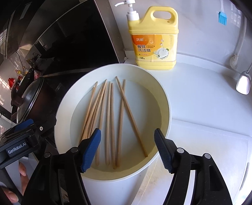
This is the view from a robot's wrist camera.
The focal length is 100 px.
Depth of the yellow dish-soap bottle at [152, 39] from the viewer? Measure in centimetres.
22.5 cm
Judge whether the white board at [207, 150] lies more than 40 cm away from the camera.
No
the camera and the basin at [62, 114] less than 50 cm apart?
Yes
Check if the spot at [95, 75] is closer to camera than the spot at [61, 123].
No
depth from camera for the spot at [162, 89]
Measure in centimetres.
19.1 cm
